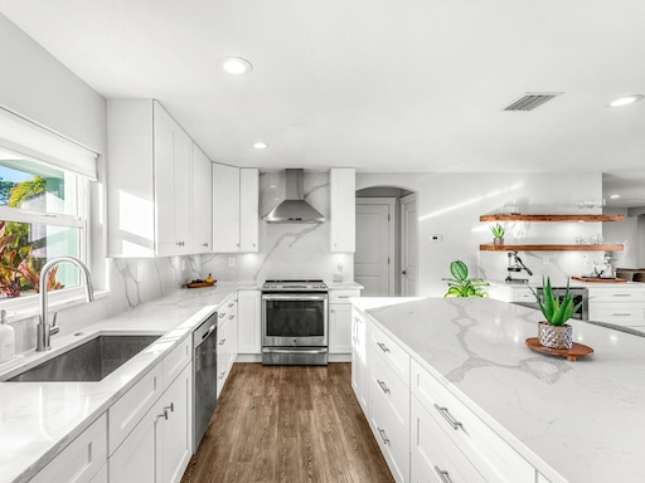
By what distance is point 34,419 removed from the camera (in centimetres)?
93

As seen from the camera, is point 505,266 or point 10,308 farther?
point 505,266

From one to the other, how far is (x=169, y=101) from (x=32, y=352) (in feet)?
5.57

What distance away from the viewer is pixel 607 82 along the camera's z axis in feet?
7.70

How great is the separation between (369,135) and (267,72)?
1452 mm

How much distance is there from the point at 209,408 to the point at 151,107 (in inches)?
82.0

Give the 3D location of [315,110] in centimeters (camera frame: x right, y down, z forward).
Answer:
(-6, -94, 267)

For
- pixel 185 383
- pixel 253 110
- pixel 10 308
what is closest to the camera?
pixel 10 308

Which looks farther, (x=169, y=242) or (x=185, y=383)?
(x=169, y=242)

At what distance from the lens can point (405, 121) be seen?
9.73ft

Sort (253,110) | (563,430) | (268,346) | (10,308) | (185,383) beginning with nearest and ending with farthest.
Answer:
(563,430) → (10,308) → (185,383) → (253,110) → (268,346)

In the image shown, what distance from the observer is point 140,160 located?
7.66ft

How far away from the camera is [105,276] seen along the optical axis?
7.47 ft

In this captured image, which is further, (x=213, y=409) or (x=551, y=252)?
(x=551, y=252)

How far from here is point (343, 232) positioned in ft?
15.0

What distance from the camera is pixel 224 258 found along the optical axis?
471 cm

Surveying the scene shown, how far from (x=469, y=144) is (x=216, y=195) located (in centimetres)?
277

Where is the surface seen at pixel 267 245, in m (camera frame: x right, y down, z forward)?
(-0.73, 0.06, 4.79)

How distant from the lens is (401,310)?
2.58 metres

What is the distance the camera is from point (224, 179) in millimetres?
4383

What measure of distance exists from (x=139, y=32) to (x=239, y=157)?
2398 mm

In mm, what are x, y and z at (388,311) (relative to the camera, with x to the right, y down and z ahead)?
(440, 476, 2554)

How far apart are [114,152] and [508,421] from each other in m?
2.50
